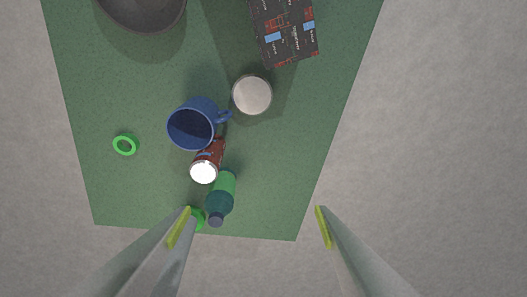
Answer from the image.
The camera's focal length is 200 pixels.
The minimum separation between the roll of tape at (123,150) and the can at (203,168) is 150 mm.
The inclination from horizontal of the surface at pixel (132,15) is 41 deg.
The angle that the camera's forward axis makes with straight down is 27 deg.
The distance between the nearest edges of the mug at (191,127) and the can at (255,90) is 12 mm.
